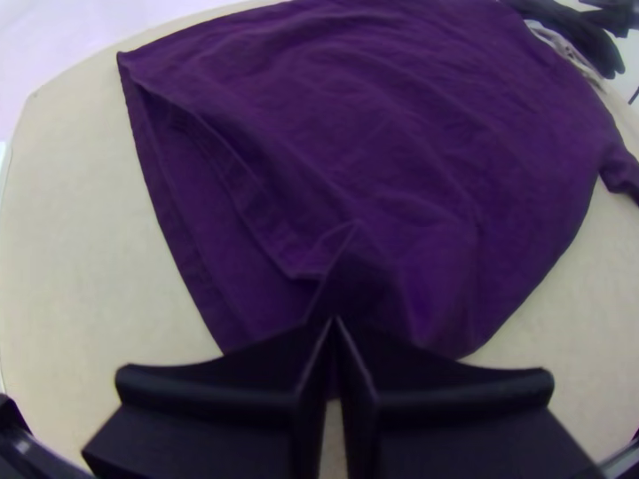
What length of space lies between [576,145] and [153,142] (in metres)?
0.417

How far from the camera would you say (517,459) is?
0.028 metres

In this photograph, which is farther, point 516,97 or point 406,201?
point 516,97

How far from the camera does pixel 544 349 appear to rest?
14.8cm

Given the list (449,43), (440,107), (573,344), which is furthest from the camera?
(449,43)

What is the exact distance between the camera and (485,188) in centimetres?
20.0

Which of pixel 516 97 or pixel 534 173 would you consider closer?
pixel 534 173

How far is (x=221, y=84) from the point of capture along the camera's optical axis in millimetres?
239

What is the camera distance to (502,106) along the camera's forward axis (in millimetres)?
259

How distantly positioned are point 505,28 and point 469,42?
14.7 centimetres

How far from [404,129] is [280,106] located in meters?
0.100

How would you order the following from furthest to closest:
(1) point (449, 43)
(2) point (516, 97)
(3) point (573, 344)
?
(1) point (449, 43)
(2) point (516, 97)
(3) point (573, 344)

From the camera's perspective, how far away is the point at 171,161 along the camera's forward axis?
19.5 centimetres

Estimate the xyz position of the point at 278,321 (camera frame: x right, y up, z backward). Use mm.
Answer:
(-20, -40, -144)

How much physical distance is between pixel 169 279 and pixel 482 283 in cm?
18.3

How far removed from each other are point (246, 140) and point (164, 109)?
0.093 metres

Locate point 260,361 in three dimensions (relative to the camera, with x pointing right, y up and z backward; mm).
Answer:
(-13, -25, -60)

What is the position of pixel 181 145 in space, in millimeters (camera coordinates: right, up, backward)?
(-102, 70, -202)

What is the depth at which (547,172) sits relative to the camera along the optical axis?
0.698 feet

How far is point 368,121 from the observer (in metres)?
0.224

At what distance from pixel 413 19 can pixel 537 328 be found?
0.434m

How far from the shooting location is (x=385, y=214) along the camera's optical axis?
0.585 ft

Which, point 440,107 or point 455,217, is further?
point 440,107
